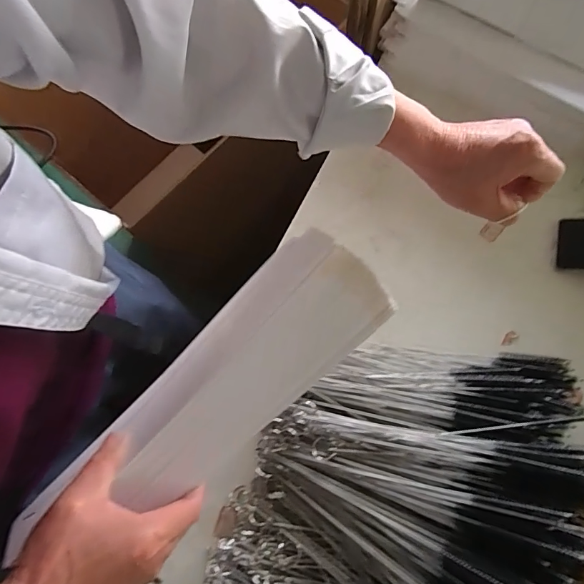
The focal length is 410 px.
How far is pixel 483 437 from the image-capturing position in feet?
1.34

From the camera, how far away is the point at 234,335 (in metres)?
0.38

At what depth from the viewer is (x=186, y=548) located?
19.02 inches

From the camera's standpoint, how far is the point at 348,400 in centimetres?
46.5

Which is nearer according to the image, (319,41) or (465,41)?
(319,41)

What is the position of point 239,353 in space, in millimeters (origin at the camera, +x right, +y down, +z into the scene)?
(-45, 56, 376)

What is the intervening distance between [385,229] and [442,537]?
1.236 feet

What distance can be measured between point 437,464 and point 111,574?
0.30 metres

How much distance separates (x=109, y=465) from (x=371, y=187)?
453 mm

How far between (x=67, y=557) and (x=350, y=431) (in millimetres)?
266

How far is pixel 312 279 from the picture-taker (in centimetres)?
34.7

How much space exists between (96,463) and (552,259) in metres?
0.57

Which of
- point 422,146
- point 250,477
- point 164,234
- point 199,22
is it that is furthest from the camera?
point 164,234

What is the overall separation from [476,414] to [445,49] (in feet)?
1.64

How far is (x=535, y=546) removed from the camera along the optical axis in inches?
13.79

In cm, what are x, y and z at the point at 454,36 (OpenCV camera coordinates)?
(23.1, -35.8, 55.7)

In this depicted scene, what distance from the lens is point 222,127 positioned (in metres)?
0.34

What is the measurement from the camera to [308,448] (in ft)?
1.49

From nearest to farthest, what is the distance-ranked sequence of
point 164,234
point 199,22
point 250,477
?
1. point 199,22
2. point 250,477
3. point 164,234

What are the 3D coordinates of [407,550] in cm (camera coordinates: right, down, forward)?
(11.4, 25.3, 39.1)

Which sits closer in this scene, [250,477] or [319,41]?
[319,41]

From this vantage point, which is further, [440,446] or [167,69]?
[440,446]

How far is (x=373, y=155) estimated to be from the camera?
22.43 inches
